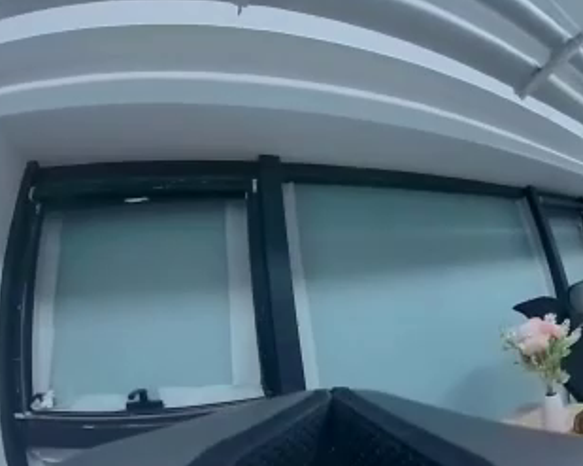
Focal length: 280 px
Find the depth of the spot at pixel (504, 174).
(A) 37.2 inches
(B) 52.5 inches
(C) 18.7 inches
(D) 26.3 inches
(B)

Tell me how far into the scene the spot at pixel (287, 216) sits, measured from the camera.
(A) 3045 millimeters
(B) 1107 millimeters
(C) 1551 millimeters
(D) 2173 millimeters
(B)

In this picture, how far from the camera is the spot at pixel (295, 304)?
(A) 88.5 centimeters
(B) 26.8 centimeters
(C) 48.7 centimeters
(A)

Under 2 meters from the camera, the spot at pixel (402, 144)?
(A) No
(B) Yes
(B)

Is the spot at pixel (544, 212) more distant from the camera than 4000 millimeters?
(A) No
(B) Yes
(A)

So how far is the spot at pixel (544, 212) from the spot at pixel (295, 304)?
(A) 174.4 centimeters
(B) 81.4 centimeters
(A)

